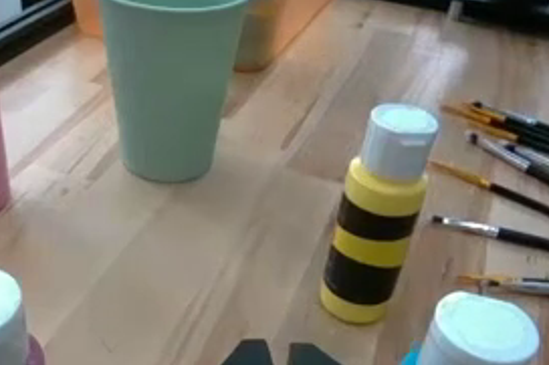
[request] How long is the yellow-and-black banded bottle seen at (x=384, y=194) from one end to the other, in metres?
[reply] It's 0.101 metres long.
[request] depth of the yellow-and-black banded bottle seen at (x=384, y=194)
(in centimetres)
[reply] Estimated at 26.9 centimetres.
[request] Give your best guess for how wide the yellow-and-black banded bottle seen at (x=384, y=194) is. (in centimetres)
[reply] Around 3.3 centimetres across.
